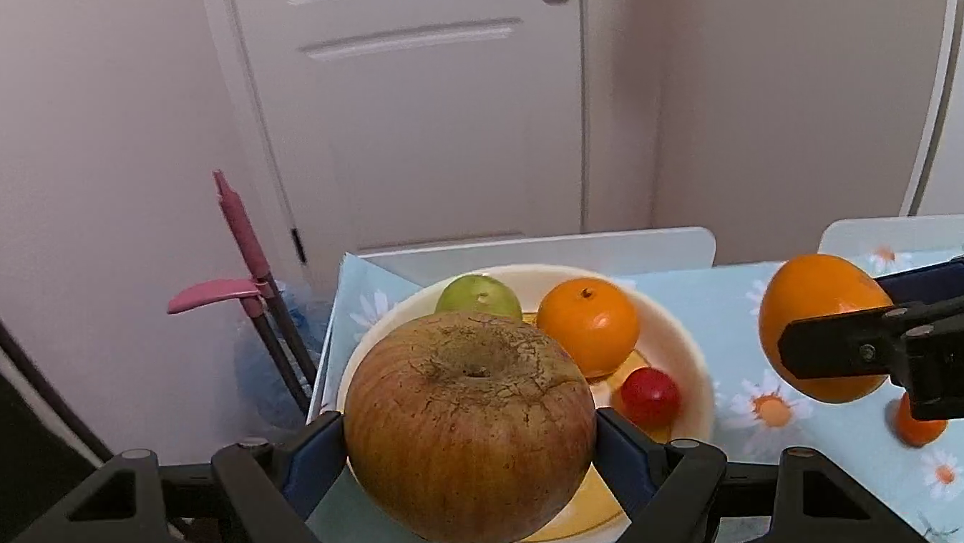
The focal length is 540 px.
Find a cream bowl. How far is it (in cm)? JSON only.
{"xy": [688, 368], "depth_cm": 28.0}
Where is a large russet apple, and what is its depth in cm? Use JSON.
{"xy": [470, 425], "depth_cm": 11.9}
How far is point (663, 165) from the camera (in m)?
1.249
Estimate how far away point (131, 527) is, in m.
0.062
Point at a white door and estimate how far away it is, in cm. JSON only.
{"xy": [406, 17], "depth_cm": 104.4}
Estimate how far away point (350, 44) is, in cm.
107.7
